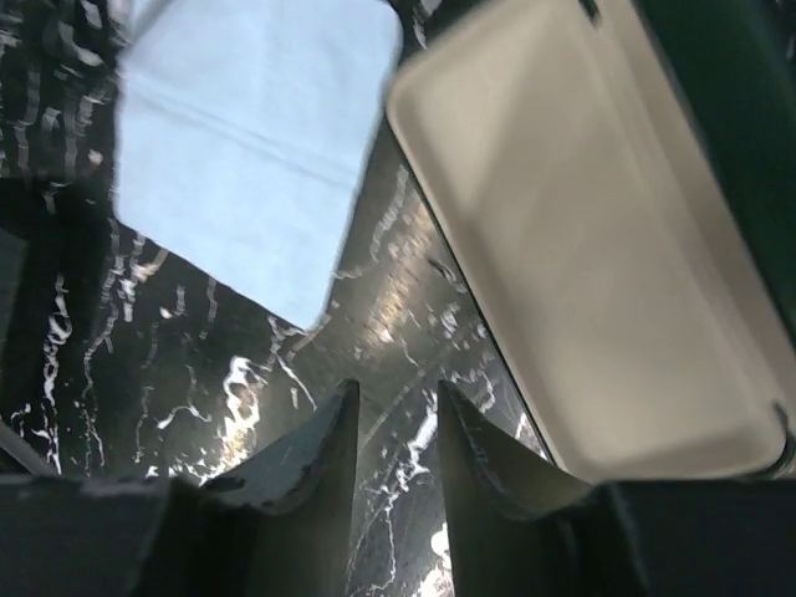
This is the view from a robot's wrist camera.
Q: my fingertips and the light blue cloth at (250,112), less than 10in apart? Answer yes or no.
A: Yes
